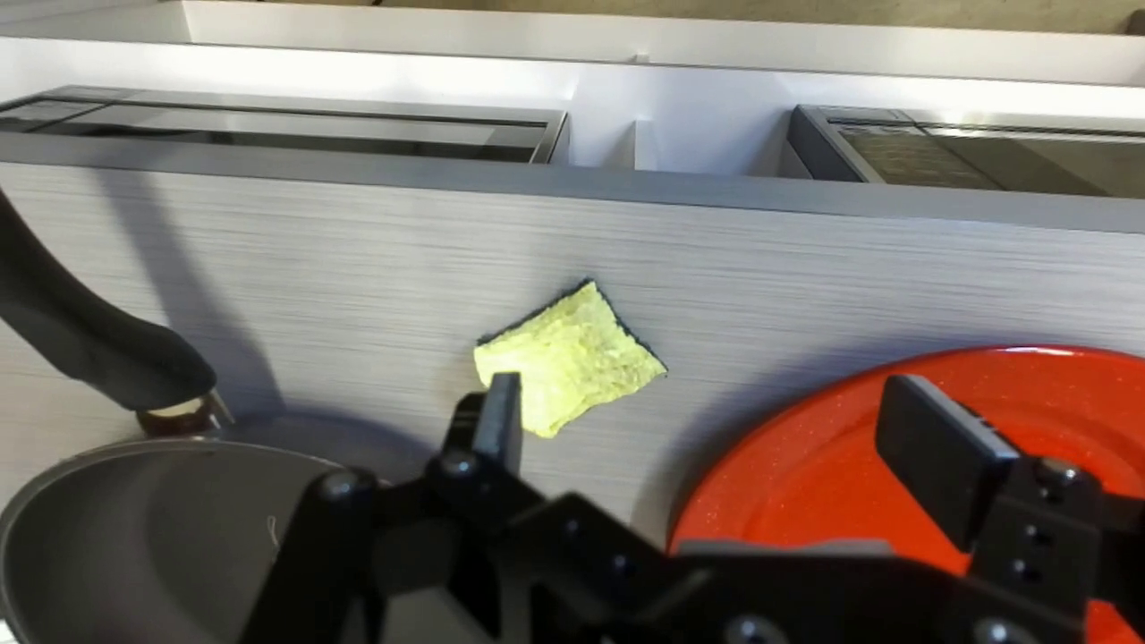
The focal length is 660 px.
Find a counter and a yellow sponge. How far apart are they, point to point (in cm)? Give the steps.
Counter: at (340, 269), depth: about 28.3 cm
Yellow sponge: at (577, 352), depth: about 27.2 cm
Difference across the image: about 10.8 cm
Depth difference = 28.3 - 27.2 = 1.1 cm
Straight-line distance = sqrt(difference across the image^2 + depth difference^2) = sqrt(10.8^2 + 1.1^2) = 10.9 cm
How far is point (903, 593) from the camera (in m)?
0.090
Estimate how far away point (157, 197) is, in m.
0.275
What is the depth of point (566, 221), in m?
0.259
